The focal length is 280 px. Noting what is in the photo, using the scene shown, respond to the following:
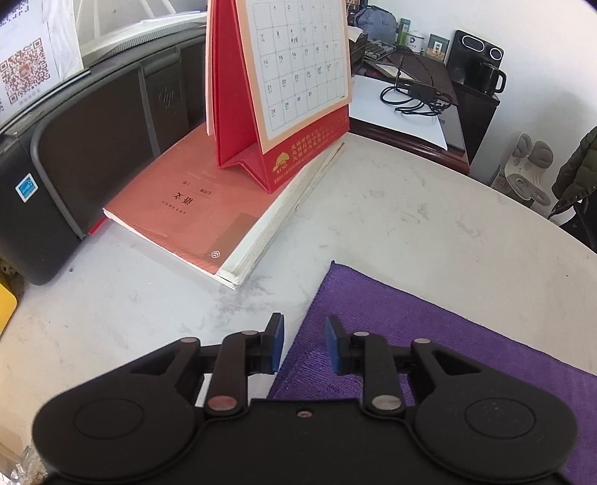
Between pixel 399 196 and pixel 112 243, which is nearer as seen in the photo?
pixel 112 243

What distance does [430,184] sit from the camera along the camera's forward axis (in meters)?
0.340

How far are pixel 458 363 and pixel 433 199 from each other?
11.43 inches

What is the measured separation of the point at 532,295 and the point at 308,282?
0.269 meters

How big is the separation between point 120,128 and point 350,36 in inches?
20.72

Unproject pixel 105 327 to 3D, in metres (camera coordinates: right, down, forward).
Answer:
(-0.183, 0.065, 0.201)

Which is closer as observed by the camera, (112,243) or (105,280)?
(105,280)

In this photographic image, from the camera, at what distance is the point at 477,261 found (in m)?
0.269

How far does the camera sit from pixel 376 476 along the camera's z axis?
0.124ft

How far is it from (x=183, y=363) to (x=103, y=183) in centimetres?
26.2

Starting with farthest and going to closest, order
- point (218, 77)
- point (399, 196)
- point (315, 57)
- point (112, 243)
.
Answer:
point (399, 196)
point (112, 243)
point (315, 57)
point (218, 77)

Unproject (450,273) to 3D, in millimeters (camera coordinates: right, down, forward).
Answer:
(150, 18, 258)

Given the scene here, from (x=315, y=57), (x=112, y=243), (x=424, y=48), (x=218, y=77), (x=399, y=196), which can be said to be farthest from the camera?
(x=424, y=48)

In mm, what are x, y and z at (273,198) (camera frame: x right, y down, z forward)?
(-30, -54, 258)

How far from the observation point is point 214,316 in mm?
219

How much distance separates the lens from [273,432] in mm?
51

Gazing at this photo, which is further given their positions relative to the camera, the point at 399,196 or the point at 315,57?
the point at 399,196

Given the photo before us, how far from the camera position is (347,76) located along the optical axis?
0.276m

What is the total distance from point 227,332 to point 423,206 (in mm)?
259

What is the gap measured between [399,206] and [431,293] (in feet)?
0.379

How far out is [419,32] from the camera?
1.036 meters

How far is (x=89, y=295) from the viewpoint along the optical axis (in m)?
0.216

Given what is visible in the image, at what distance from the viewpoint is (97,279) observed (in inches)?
8.96
